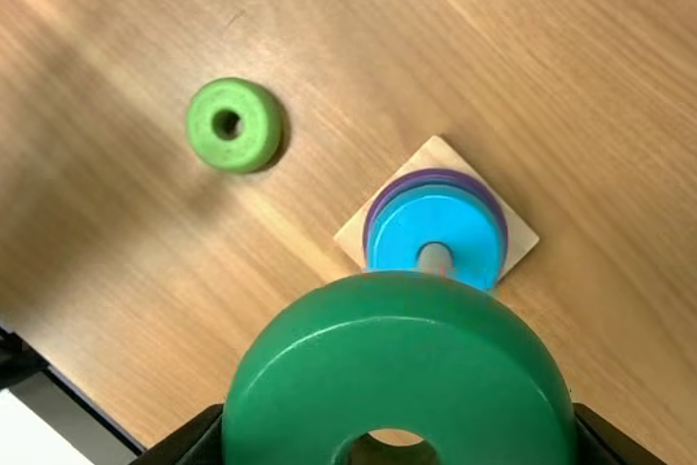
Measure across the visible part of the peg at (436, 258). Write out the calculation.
True size ≈ 1.5 cm
Endpoints: (418, 255), (452, 262)
Size in the image = √((452 − 418)² + (262 − 255)²) = 35 px
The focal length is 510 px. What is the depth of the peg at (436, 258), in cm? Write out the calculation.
Distance = focal length × true size / size in the image = 510 × 1.5 / 35 = 21.9 cm
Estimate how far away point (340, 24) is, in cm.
28.7
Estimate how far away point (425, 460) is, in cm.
10.3
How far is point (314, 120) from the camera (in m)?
0.297
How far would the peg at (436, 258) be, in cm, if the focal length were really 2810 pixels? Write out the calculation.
Distance = focal length × true size / size in the image = 2810 × 1.5 / 35 = 120.4 cm
